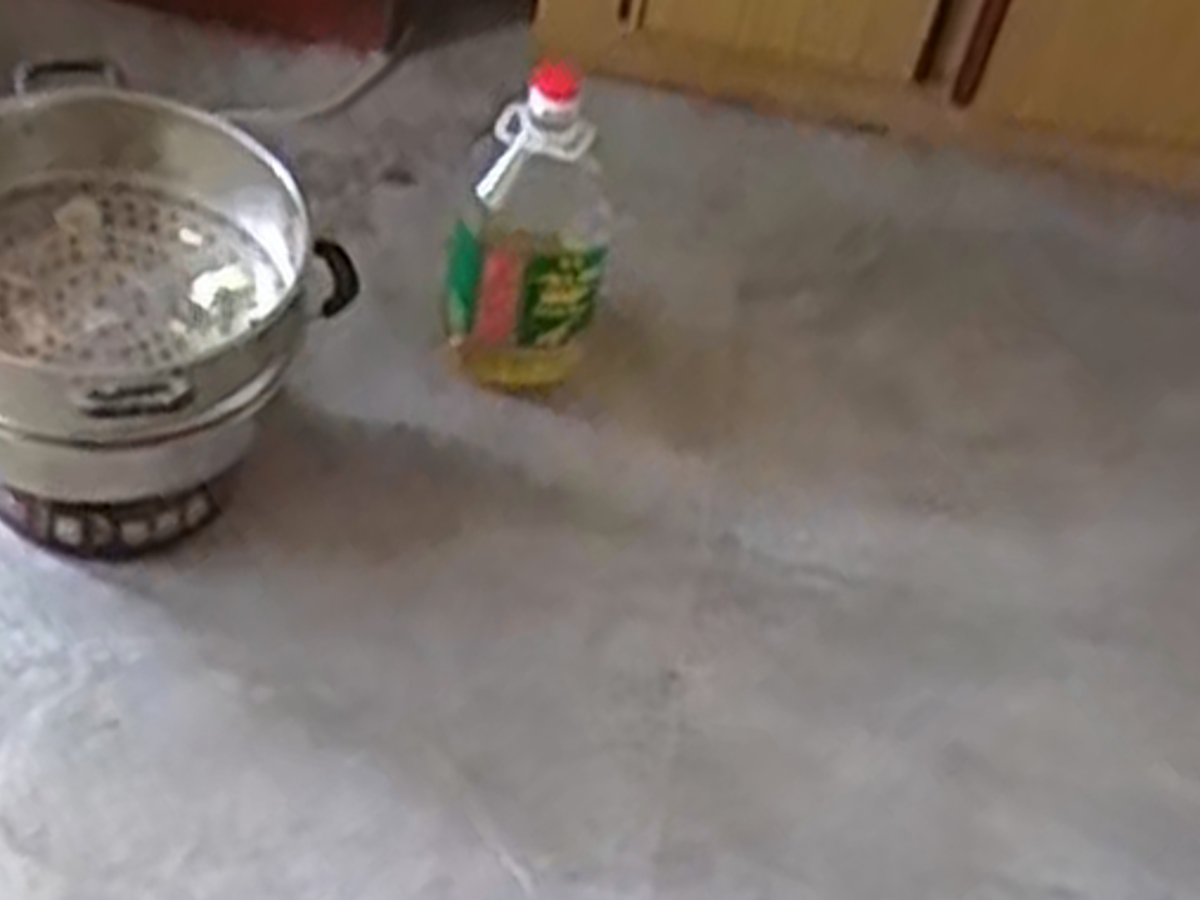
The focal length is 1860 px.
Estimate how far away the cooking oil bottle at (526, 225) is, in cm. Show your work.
Edge pixels: (570, 64), (490, 387)
Physical size ≈ 33.4 cm
Apparent size = √((570 - 490)² + (387 - 64)²) = 333 px
Depth = focal length × physical size / apparent size = 1860 × 33.4 / 333 = 186.6 cm
